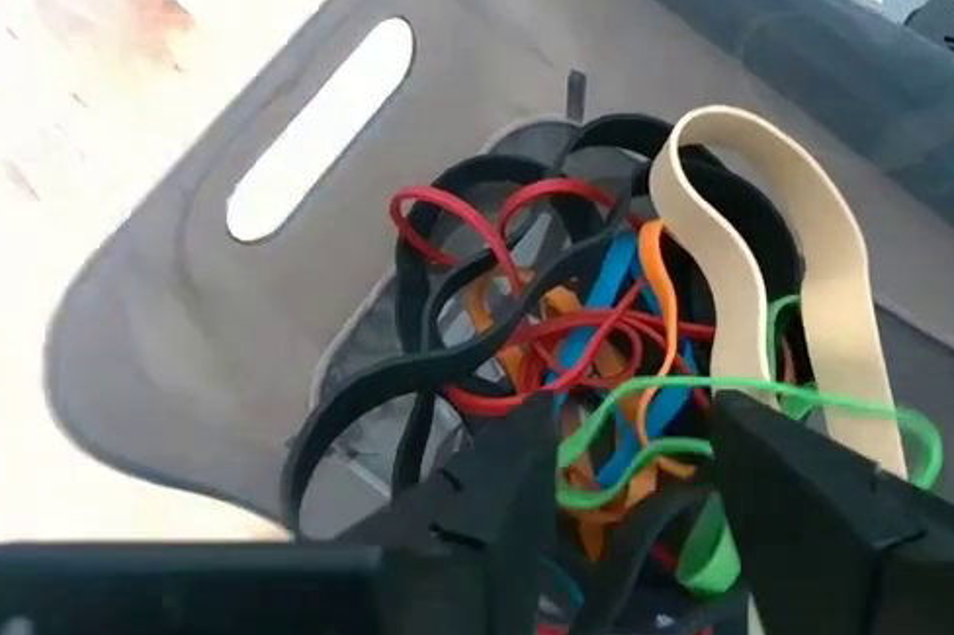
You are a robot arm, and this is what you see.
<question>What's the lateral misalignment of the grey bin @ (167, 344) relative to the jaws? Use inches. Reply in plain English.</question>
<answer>I'd say 3.4 inches left.</answer>
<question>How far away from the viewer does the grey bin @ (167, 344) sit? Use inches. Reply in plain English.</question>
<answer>Its depth is about 4.6 inches.</answer>
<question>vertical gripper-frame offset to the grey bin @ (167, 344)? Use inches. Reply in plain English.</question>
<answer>0.3 inches up in the wrist view.</answer>
